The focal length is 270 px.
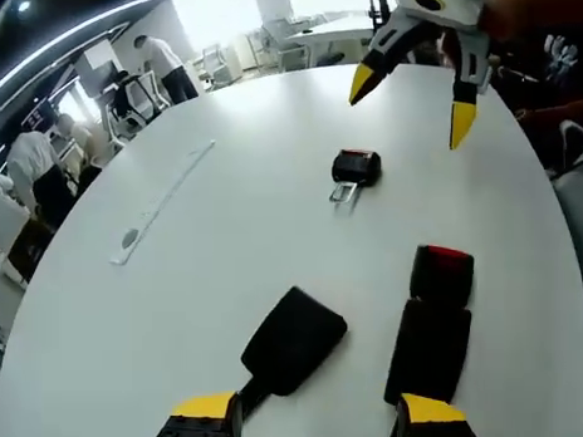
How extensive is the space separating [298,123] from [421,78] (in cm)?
33.8

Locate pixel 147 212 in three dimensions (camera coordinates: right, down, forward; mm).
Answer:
(-238, -19, 396)

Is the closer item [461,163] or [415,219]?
[415,219]

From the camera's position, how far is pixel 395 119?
1.260ft

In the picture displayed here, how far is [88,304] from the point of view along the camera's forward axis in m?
0.300

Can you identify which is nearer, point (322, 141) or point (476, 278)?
point (476, 278)

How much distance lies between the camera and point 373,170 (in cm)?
29.0

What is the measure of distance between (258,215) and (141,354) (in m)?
0.204

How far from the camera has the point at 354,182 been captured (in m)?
0.285

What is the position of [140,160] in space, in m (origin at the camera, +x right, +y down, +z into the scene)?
(-0.387, -0.166, 0.596)

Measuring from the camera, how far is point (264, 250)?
0.266 meters

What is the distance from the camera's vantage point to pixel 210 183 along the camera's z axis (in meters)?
0.385

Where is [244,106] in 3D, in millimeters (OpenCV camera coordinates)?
(-116, -275, 597)

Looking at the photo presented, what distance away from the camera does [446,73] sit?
0.524 metres

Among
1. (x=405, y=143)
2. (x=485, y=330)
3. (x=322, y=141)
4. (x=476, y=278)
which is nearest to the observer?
(x=485, y=330)

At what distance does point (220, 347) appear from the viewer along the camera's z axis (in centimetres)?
20.6

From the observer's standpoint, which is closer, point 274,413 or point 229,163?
point 274,413

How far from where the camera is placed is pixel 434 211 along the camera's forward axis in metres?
0.243

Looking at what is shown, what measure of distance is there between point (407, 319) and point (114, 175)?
2.457 feet

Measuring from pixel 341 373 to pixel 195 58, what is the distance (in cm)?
438.0

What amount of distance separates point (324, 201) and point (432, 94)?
36.3cm

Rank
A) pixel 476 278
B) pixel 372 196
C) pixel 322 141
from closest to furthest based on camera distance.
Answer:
pixel 476 278, pixel 372 196, pixel 322 141

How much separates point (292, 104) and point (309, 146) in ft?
0.627
